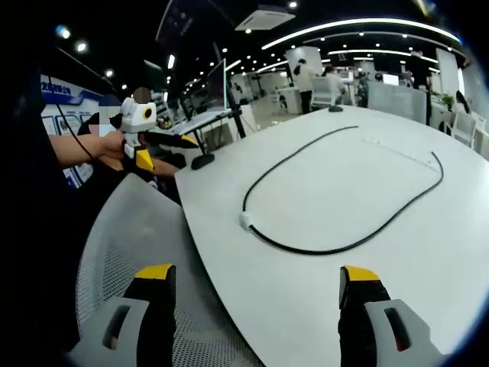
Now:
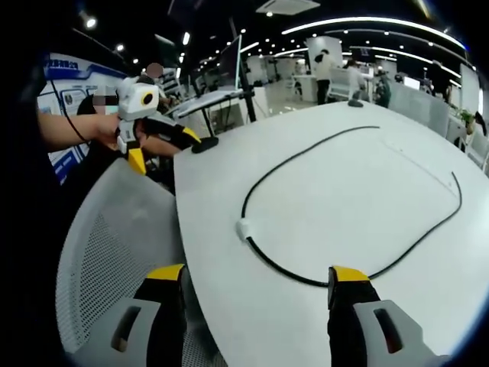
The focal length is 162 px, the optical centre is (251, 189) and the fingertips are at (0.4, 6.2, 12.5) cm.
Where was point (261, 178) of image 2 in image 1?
[257, 181]
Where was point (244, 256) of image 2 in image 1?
[248, 241]
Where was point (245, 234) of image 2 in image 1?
[248, 223]
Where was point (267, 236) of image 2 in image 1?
[267, 224]
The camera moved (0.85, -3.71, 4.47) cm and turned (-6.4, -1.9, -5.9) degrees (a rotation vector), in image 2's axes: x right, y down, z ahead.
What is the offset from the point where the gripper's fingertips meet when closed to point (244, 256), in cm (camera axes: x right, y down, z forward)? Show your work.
In image 1: (248, 241)
Lens distortion: small
Corrected for the turn = (248, 241) rotated by (6.4, 1.9, 5.9) degrees = (249, 221)
Parallax in y = 221 - 256 = -35 px
Pixels from centre = 221 - 189 = 32 px
Depth = (focal length * move down - pixels from centre * move ahead) / parallax = (162 * (-3.71) - 32 * 4.47) / (-35) = (-601.02 - 143.04) / (-35) = -744.06 / (-35) = 21.3 cm
Right of the camera ~ -1.1 cm
Down from the camera ~ 9.3 cm
From the fingertips = (right, down, depth) - fingertips = (-1.1, 9.3, 21.3) - (0.4, 6.2, 12.5) = (-1.5, 3.1, 8.8) cm
Is that point where the fingertips would close? no
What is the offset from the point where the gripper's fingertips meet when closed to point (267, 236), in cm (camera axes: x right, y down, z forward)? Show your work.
In image 1: (267, 224)
Lens distortion: small
Corrected for the turn = (267, 224) rotated by (6.4, 1.9, 5.9) degrees = (269, 207)
Parallax in y = 207 - 236 = -29 px
Pixels from centre = 207 - 189 = 18 px
Depth = (focal length * move down - pixels from centre * move ahead) / parallax = (162 * (-3.71) - 18 * 4.47) / (-29) = (-601.02 - 80.46) / (-29) = -681.48 / (-29) = 23.5 cm
Right of the camera ~ 2.4 cm
Down from the camera ~ 7.0 cm
From the fingertips = (right, down, depth) - fingertips = (2.4, 7.0, 23.5) - (0.4, 6.2, 12.5) = (2.0, 0.8, 11.0) cm
Is that point where the fingertips would close? no
